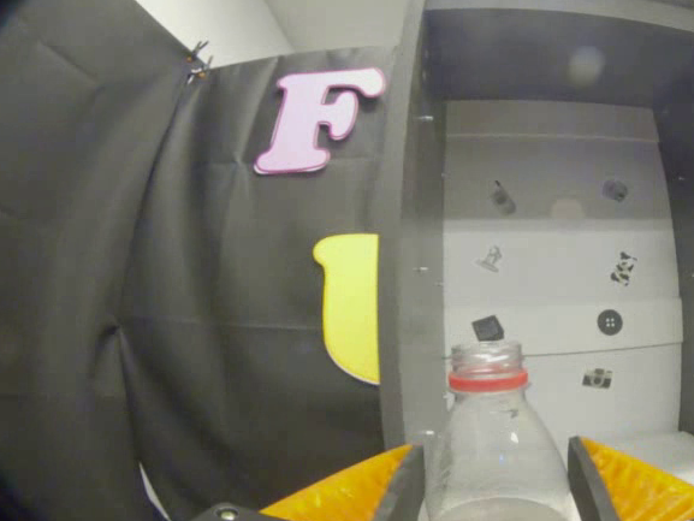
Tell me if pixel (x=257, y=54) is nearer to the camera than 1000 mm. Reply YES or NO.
NO
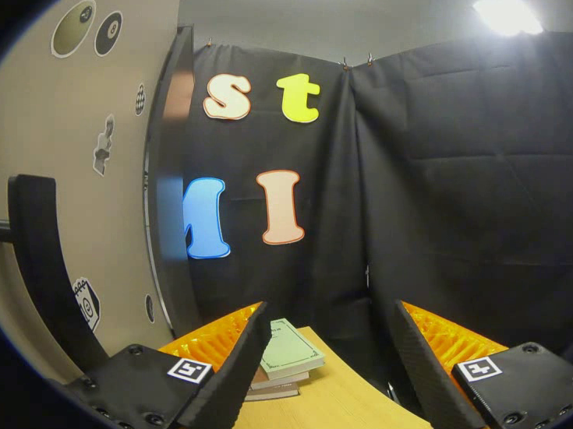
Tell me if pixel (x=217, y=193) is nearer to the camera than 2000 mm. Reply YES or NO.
YES
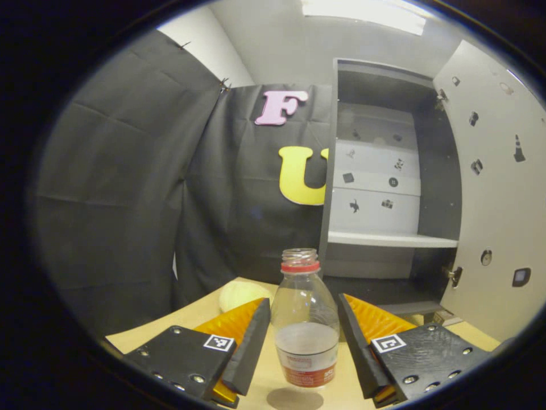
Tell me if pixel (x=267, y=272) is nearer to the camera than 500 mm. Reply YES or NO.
NO
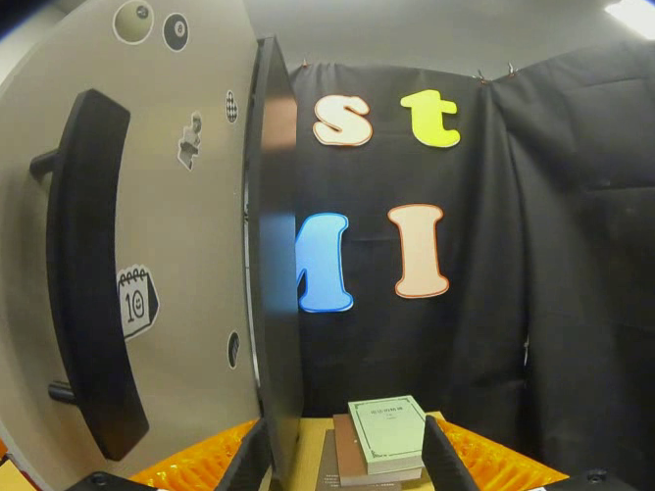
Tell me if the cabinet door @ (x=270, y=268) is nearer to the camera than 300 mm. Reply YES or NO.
NO
